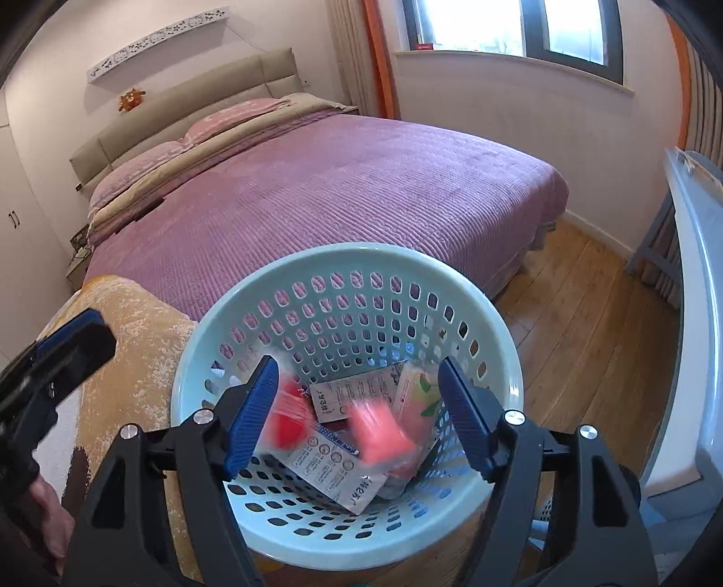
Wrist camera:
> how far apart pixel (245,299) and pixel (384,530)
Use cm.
23.3 cm
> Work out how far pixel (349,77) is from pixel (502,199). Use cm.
211.0 cm
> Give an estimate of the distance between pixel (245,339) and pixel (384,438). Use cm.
16.6 cm
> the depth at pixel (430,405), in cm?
25.3 cm
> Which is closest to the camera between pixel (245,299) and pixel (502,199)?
Pixel (245,299)
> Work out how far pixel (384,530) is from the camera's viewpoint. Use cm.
13.1 cm
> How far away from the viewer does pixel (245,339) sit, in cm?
26.4 cm
